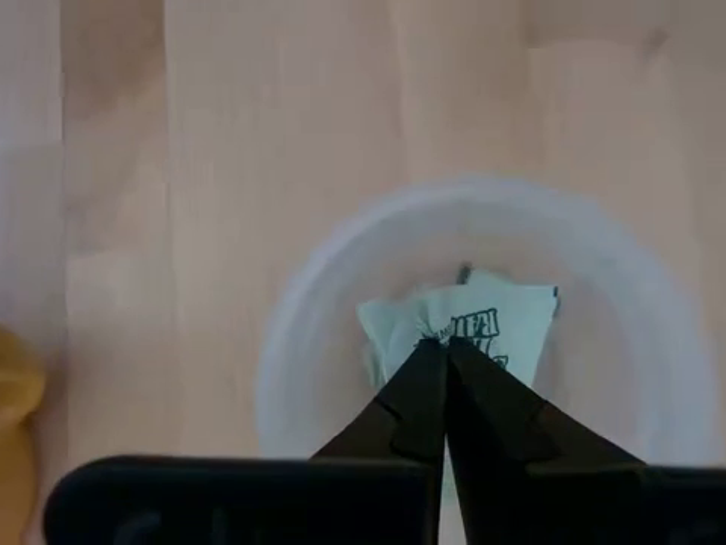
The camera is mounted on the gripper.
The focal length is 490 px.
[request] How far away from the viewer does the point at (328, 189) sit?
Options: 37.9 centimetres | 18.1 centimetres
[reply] 18.1 centimetres
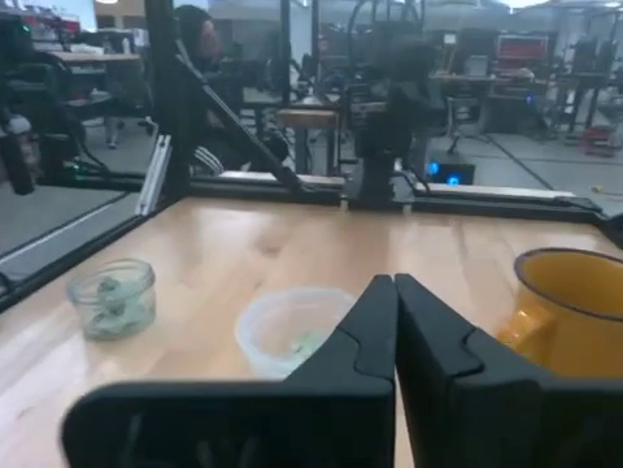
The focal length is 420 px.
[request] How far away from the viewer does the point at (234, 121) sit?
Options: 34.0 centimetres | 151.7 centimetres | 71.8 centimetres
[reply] 71.8 centimetres
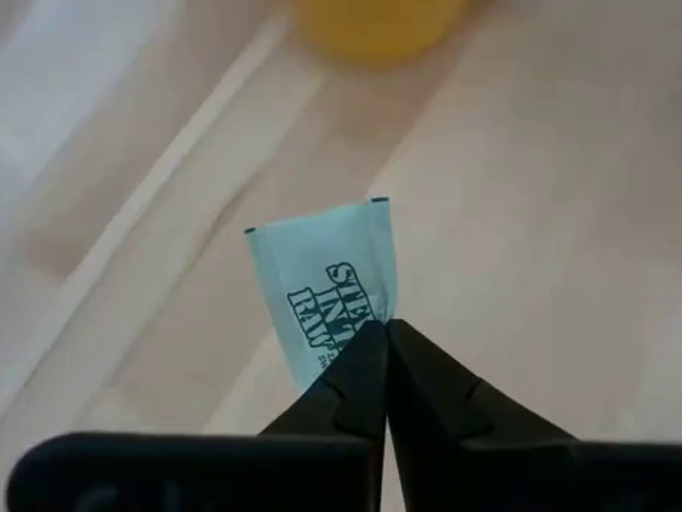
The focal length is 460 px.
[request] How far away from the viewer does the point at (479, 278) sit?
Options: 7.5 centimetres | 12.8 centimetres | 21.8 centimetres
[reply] 21.8 centimetres
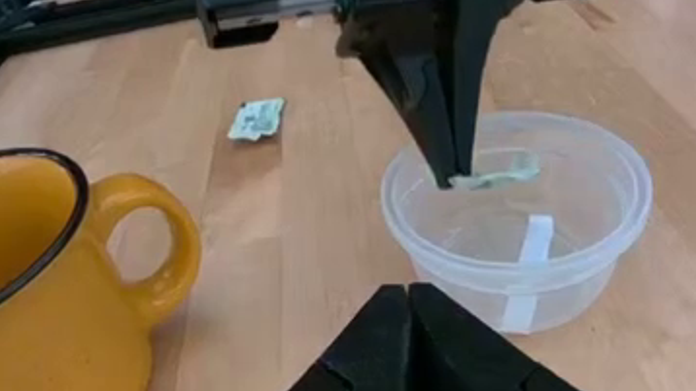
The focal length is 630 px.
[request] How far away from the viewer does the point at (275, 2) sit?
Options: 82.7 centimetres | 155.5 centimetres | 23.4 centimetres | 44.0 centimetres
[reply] 23.4 centimetres
